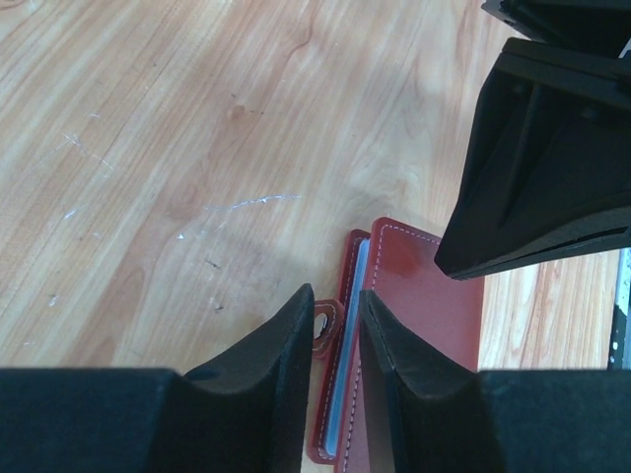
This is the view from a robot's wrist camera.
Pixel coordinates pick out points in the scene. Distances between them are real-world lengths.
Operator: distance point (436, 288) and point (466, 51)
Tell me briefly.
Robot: Point (436, 288) and point (466, 51) are 167 millimetres apart.
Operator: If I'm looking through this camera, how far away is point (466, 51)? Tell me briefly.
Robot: Along the camera's viewing axis, point (466, 51) is 266 millimetres out.
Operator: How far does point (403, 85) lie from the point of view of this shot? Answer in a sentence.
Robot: From where the picture was taken, point (403, 85) is about 240 millimetres away.
